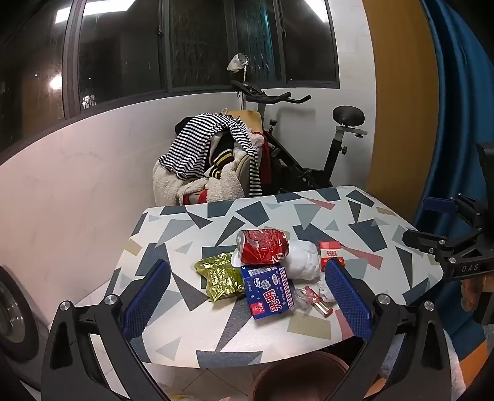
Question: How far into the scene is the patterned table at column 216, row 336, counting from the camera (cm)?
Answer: 29.3

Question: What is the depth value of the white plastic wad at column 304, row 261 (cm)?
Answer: 38.1

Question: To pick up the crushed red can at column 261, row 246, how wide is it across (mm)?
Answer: 103

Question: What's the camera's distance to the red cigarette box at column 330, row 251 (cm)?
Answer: 43.0

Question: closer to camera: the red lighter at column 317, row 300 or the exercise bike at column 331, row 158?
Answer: red lighter

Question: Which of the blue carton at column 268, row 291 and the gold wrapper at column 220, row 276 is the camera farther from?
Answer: gold wrapper

